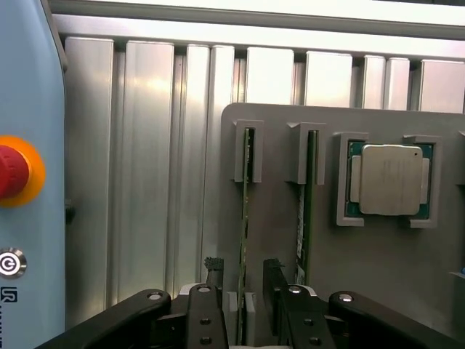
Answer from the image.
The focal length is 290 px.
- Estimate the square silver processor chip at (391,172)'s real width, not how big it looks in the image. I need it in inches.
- about 1.5 in
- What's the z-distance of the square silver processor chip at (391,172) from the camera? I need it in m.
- about 0.174 m
